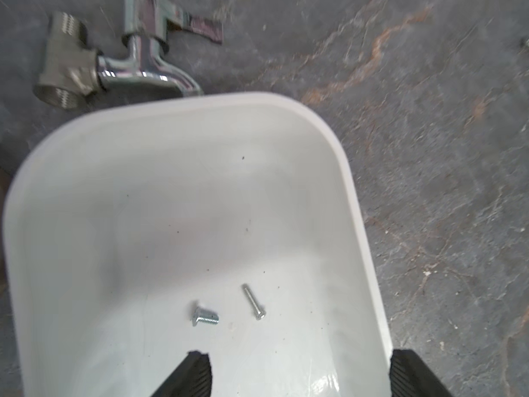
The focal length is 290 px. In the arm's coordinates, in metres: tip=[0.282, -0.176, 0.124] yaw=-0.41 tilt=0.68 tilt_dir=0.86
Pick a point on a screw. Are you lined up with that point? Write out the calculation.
Screw: pixel (247, 292)
Where the gripper would land, going straight down: (259, 312)
Offset right in the picture ≈ -0.009 m
Offset up in the picture ≈ 0.013 m
Picture right, in the arm's axes = (cos(yaw), sin(yaw)) = (cos(-0.41), sin(-0.41)) = (0.917, -0.399)
Picture up, in the arm's axes = (-sin(yaw), cos(yaw)) = (0.399, 0.917)
Move = offset right × picture right + offset up × picture up = -0.009 × (0.917, -0.399) + 0.013 × (0.399, 0.917) = (-0.003, 0.016) m
Target = tip + move = (0.282, -0.176) + (-0.003, 0.016) = (0.279, -0.160) m
Distance to move = √((-0.003)² + 0.016²) = 0.016 m
Lined up (within 0.02 m)? 0.016 < 0.02, so yes
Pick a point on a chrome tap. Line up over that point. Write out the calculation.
Chrome tap: pixel (78, 73)
Where the gripper would land, going straight down: (259, 312)
Offset right in the picture ≈ -0.116 m
Offset up in the picture ≈ 0.139 m
Picture right, in the arm's axes = (cos(yaw), sin(yaw)) = (cos(-0.41), sin(-0.41)) = (0.917, -0.399)
Picture up, in the arm's axes = (-sin(yaw), cos(yaw)) = (0.399, 0.917)
Move = offset right × picture right + offset up × picture up = -0.116 × (0.917, -0.399) + 0.139 × (0.399, 0.917) = (-0.051, 0.174) m
Target = tip + move = (0.282, -0.176) + (-0.051, 0.174) = (0.231, -0.002) m
Distance to move = √((-0.051)² + 0.174²) = 0.181 m
Already lined up (within 0.02 m)? 0.181 ≥ 0.02, so no
